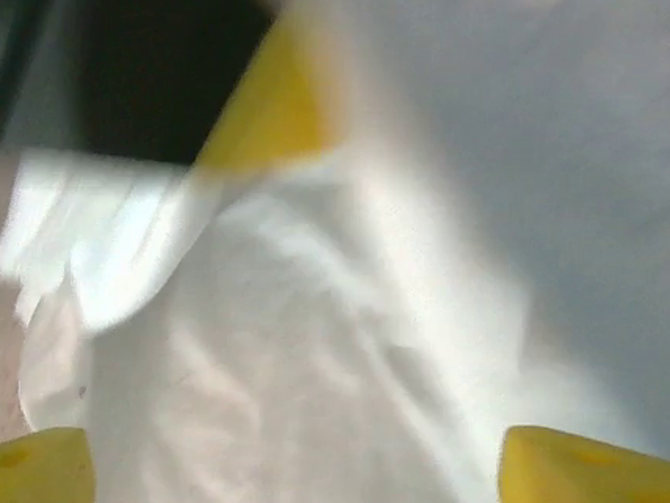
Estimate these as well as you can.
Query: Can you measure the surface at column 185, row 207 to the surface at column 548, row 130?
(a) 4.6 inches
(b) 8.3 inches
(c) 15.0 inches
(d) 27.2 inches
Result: (b)
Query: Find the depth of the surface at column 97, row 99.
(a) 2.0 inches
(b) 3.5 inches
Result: (b)
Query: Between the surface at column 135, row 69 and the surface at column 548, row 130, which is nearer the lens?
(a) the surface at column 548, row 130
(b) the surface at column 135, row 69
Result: (b)
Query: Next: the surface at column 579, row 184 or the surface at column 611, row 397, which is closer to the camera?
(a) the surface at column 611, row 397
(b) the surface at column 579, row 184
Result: (a)
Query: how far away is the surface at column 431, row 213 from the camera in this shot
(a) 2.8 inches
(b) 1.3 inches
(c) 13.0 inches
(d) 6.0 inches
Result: (c)
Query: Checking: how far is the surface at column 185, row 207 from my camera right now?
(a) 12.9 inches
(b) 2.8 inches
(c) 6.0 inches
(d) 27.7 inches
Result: (a)
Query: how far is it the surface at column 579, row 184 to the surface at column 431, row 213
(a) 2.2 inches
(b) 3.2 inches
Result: (b)
